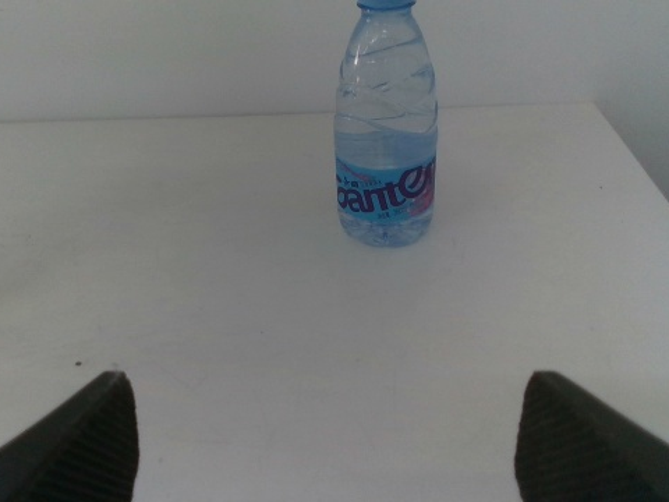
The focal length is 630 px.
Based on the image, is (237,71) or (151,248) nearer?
(151,248)

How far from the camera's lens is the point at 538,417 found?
0.111 m

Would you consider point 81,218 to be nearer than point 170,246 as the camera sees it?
No

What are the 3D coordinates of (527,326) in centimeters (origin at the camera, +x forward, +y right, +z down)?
(35.4, 10.5, 4.2)

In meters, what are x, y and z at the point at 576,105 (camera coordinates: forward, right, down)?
(0.600, 0.222, -0.134)

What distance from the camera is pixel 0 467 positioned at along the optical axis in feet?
0.261

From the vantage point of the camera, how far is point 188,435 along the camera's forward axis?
29.9 centimetres

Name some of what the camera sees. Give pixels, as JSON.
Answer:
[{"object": "water bottle", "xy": [386, 126]}]

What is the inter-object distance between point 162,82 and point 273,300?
1.055 feet

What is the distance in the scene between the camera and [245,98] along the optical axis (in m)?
0.611

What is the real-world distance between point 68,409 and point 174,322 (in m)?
0.277

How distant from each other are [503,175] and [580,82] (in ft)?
0.521

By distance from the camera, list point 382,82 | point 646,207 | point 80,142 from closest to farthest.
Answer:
point 382,82
point 646,207
point 80,142

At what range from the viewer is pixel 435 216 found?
451 mm

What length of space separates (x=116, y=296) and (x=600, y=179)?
35.7cm

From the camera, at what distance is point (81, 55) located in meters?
0.589

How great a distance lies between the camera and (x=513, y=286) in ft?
1.259

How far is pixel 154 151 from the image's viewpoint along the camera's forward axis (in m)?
0.559
